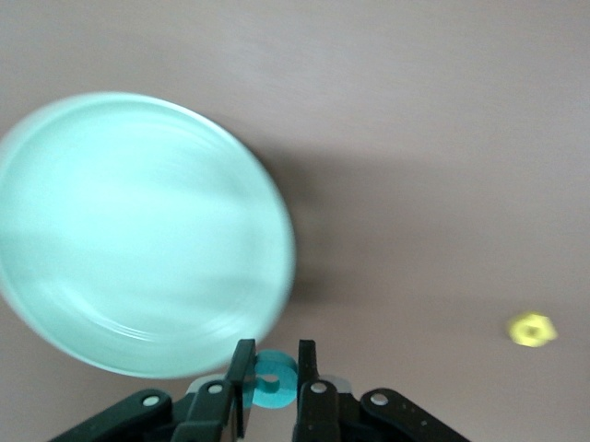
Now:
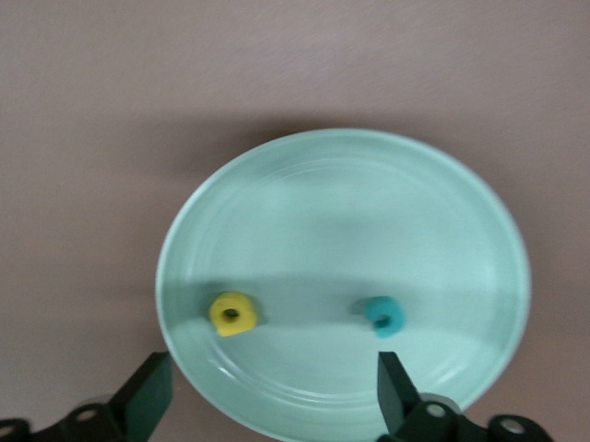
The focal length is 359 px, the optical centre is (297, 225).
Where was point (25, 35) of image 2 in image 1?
out of view
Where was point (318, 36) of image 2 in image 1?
[135, 29]
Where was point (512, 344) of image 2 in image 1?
[281, 291]
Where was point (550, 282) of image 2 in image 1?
[328, 248]
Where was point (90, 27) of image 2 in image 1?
out of view
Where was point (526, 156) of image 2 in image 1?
[300, 141]
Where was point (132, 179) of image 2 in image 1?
out of view
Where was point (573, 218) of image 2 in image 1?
[341, 196]
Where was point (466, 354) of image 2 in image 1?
[255, 300]
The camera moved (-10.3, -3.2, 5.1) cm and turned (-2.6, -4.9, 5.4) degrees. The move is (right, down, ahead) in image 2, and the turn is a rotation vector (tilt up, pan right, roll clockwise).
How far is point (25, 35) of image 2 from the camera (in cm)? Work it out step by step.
Match in image 1: out of view, so can't triangulate
Estimated depth ~ 17.6 cm
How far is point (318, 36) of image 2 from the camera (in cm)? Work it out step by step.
Match in image 1: (135, 29)
Lens distortion: small
Without the rotation = (135, 29) rotated by (2.6, 4.9, -5.4) degrees = (149, 30)
Disparity in x = 149 - 318 = -169 px
Pixels from centre = 149 - 297 = -148 px
Depth = (focal length * move right - pixels from centre * move ahead) / disparity = (359 * (-10.3) - (-148) * 5.1) / (-169) = (-3697.7 - (-754.8)) / (-169) = -2942.9 / (-169) = 17.4 cm
